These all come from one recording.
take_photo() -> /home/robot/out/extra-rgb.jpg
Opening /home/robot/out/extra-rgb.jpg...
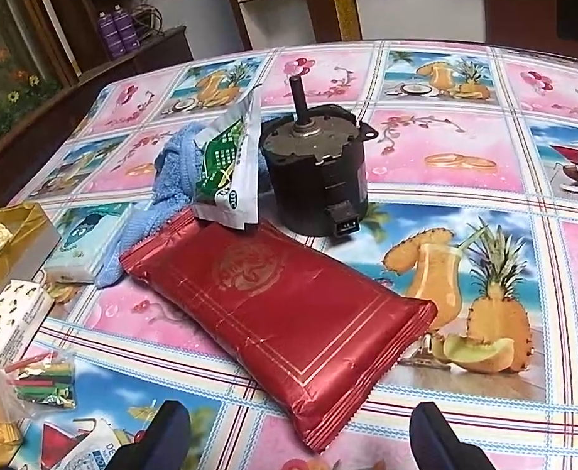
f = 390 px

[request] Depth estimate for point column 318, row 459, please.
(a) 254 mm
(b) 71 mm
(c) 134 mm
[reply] c
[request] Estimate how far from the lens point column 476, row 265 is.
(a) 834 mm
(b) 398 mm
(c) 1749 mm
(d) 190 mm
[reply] d
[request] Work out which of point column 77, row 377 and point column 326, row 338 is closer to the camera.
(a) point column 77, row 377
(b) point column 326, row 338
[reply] b
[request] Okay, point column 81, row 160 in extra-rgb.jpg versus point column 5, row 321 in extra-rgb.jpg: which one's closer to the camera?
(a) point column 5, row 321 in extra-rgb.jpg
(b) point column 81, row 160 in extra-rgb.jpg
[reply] a
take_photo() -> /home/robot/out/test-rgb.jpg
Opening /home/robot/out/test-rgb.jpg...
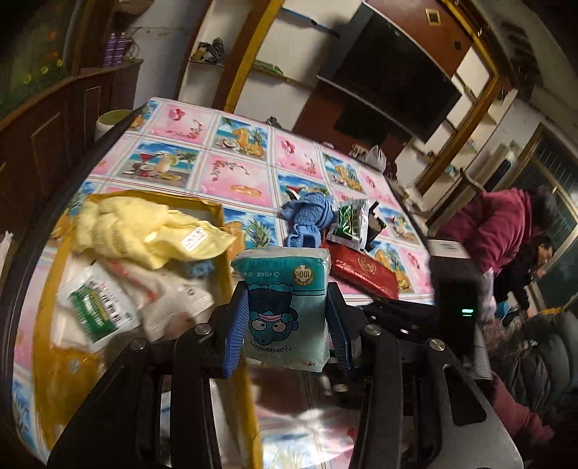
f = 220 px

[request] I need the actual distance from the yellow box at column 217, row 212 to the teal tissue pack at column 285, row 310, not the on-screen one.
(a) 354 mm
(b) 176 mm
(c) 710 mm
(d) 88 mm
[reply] b
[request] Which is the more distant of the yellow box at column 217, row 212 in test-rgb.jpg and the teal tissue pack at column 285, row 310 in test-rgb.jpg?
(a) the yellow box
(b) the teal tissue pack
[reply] a
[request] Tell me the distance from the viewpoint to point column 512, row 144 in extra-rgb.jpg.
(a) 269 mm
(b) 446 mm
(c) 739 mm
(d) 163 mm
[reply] a
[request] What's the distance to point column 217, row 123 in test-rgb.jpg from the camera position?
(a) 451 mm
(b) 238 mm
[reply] a
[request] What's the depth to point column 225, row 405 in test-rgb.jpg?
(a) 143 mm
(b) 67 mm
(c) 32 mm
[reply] a
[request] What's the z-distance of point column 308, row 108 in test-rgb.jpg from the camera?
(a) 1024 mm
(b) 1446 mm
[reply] b
